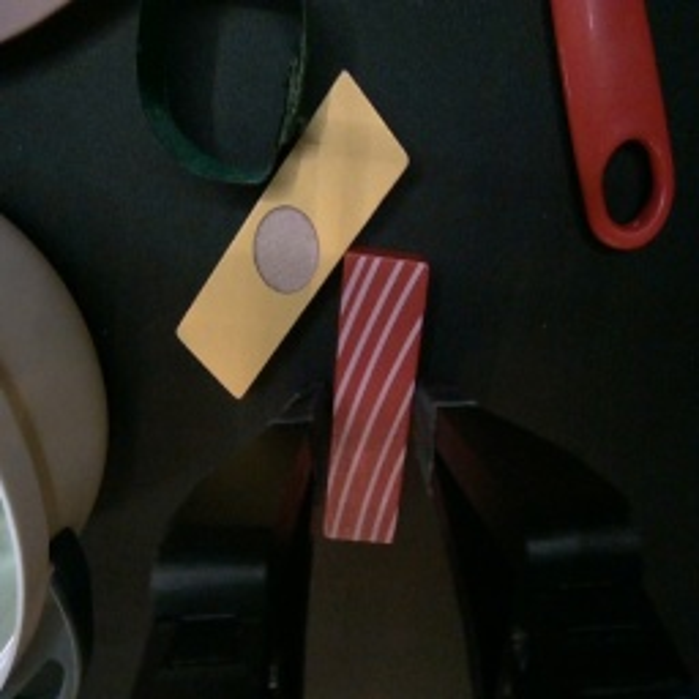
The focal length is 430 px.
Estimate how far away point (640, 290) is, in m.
0.134
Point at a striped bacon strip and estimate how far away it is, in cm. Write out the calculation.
Position in the image: (383, 307)
Edge pixels: (335, 393), (411, 400)
Apparent size = sqrt((411 - 335)^2 + (400 - 393)^2) = 76 px
True size ≈ 2.4 cm
Distance from the camera = focal length * true size / apparent size = 430 * 2.4 / 76 = 13.6 cm
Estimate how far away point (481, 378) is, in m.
0.142
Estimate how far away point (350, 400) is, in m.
0.133
